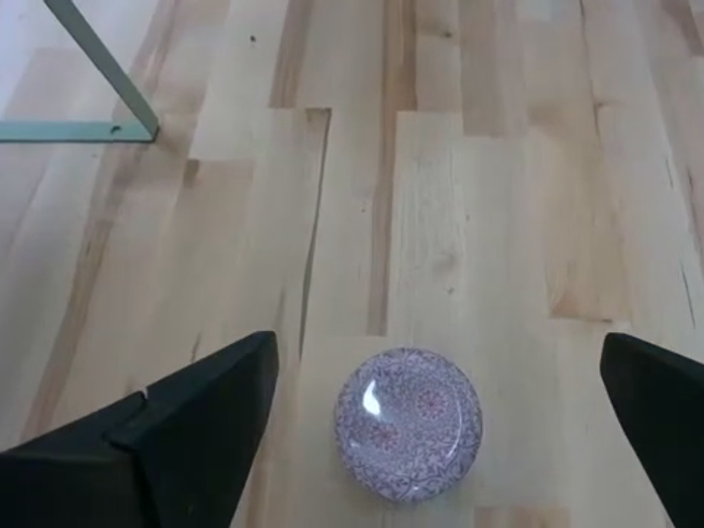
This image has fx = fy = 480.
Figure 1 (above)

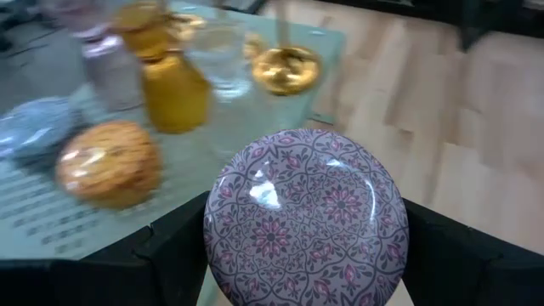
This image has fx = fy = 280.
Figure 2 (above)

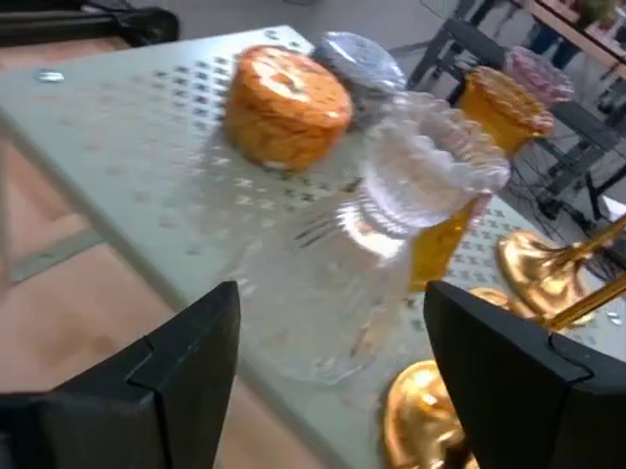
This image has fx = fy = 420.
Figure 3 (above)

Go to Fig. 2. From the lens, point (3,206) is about 22 centimeters away.
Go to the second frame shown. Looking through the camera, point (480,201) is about 34 centimeters away.
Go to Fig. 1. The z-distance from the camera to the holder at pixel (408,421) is 19 centimeters.
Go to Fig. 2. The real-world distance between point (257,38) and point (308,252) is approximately 28 centimeters.
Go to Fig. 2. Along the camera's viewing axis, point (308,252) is 8 centimeters out.
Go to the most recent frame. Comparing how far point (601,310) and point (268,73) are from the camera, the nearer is point (268,73).
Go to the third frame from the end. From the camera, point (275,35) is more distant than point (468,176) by 7 centimeters.
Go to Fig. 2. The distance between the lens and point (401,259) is 8 centimeters.
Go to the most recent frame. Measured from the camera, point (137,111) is 20 centimeters away.
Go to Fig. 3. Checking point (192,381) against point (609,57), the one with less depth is point (192,381).
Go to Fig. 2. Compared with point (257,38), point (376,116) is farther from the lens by 12 centimeters.
